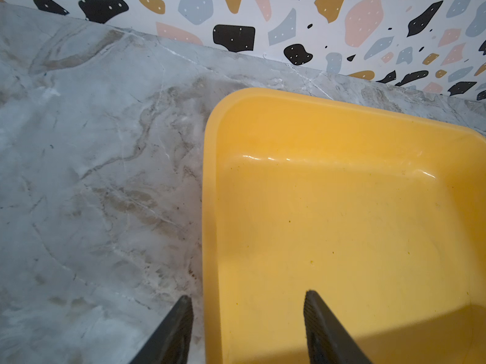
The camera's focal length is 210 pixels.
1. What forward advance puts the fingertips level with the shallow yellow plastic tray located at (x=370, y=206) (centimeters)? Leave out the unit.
12.5
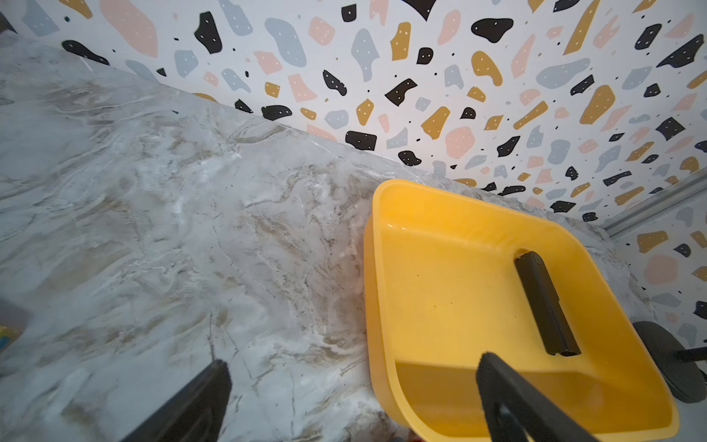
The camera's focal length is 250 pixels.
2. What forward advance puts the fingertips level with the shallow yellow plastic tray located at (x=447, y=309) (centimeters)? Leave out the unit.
17.0
